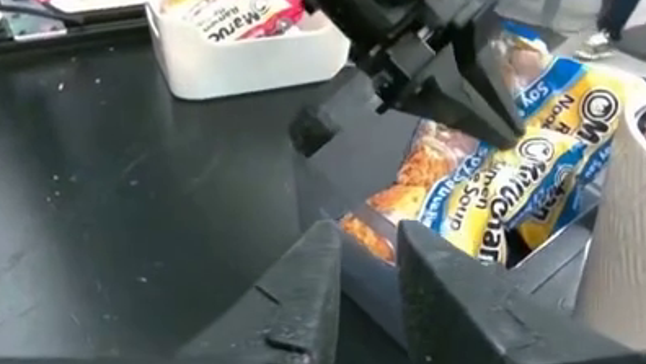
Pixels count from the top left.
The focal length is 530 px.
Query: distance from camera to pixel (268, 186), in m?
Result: 0.395 meters
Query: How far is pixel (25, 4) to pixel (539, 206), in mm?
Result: 550 millimeters
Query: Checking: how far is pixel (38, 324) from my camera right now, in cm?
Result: 28.8 centimeters
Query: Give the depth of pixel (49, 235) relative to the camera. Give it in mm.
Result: 341 millimeters
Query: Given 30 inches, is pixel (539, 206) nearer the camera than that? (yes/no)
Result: Yes
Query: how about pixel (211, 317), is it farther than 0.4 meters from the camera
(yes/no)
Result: No
